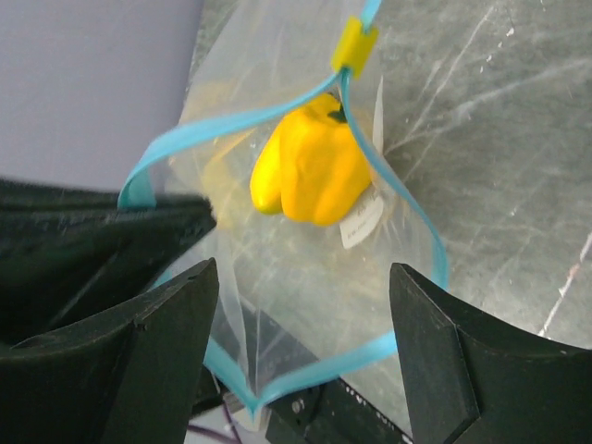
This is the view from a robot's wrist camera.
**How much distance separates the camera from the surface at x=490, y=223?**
It's 282 mm away.

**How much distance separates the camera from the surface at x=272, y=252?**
It's 444 mm away.

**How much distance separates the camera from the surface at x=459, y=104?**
It's 296 mm away.

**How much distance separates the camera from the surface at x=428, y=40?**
It's 312 mm away.

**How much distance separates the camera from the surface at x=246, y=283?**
It's 477 mm away.

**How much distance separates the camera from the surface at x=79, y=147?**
It's 524 mm away.

